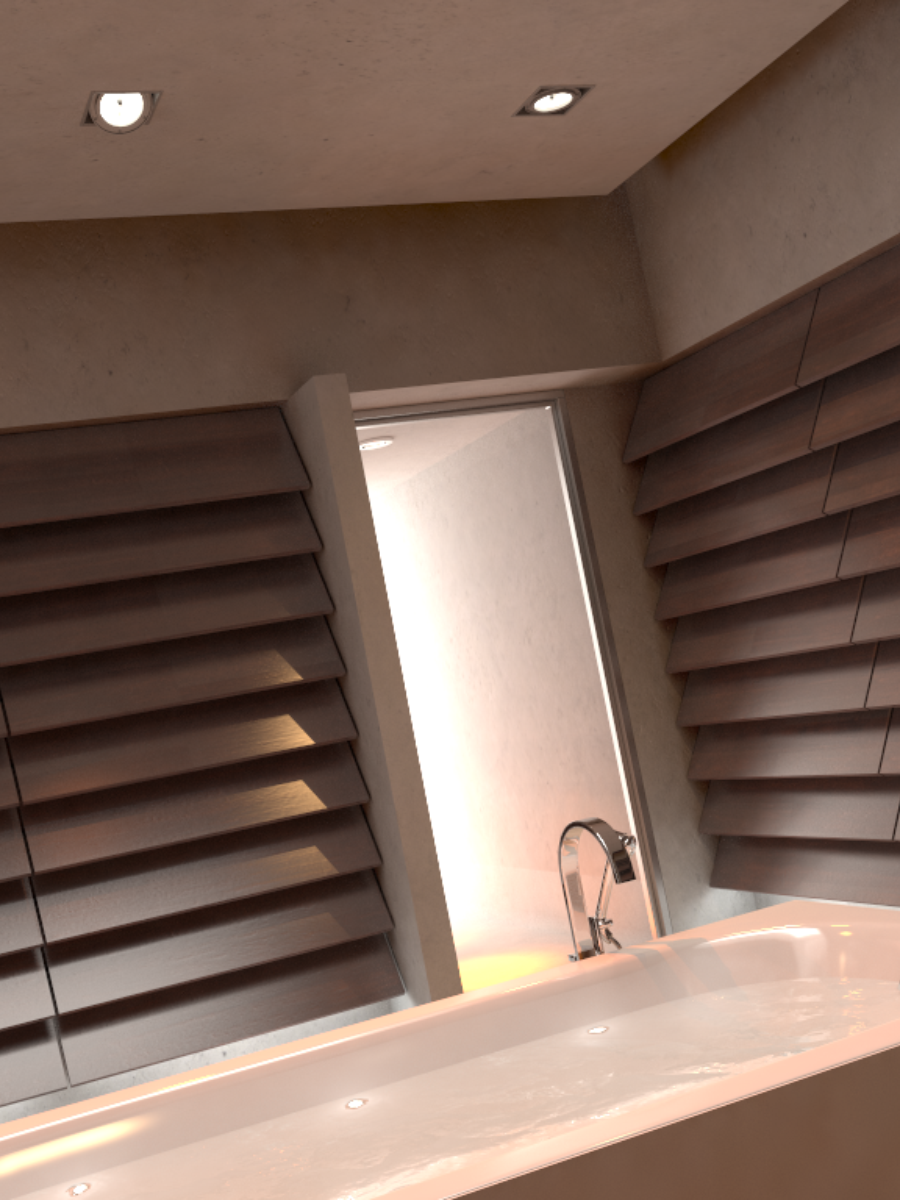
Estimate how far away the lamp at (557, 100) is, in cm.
363.2
